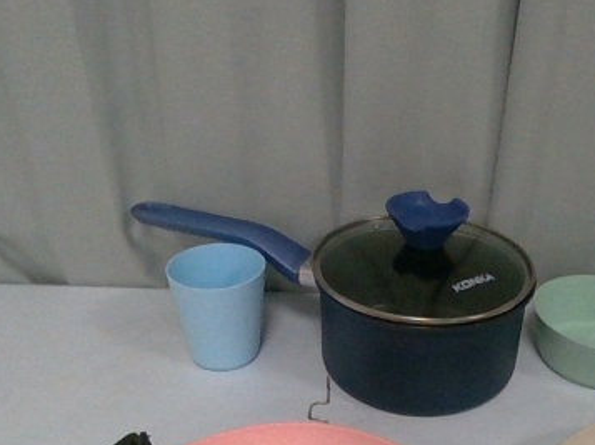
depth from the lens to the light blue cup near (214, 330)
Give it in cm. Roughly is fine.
52 centimetres

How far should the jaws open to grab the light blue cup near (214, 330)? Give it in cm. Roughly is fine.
7 centimetres

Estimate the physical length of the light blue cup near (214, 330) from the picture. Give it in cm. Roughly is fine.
10 centimetres

